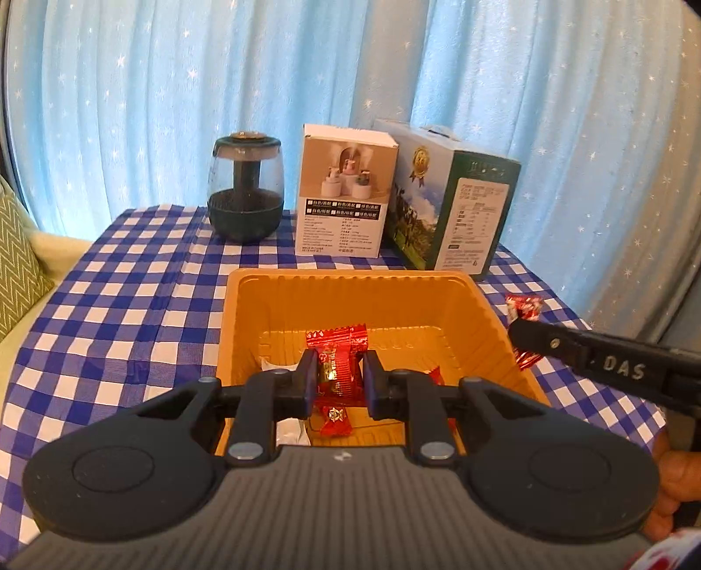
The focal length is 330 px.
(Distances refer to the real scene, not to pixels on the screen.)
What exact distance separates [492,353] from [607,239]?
2.813 feet

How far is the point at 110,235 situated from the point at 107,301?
0.671 feet

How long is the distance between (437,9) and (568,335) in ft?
2.472

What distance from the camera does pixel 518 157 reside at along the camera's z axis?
0.720 m

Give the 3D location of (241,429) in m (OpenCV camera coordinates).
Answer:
(-0.023, 0.035, 0.067)

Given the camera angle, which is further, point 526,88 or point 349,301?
point 526,88

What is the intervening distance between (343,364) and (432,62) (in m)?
0.744

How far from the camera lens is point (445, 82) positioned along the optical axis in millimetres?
630

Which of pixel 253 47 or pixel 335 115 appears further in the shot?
pixel 335 115

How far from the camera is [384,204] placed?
478 mm

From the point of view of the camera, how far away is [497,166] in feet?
1.281

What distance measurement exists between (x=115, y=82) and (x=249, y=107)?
409mm

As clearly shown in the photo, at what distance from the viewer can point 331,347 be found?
0.467ft

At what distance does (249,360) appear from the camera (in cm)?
28.3

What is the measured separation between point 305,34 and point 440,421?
0.782m

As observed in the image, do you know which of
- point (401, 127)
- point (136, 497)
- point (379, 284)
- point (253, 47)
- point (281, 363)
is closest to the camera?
point (136, 497)

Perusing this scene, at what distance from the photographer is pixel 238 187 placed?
18.69 inches

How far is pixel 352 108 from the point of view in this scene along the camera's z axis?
0.610 metres

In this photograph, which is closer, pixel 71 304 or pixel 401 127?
pixel 71 304

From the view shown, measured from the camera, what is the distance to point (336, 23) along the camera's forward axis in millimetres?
597

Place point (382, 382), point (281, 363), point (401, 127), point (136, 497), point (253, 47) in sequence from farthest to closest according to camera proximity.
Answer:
point (253, 47) → point (401, 127) → point (281, 363) → point (382, 382) → point (136, 497)

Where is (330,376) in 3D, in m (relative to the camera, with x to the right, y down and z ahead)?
(-0.005, 0.042, 0.134)

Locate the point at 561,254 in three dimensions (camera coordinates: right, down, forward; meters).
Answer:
(0.645, -0.066, 0.801)
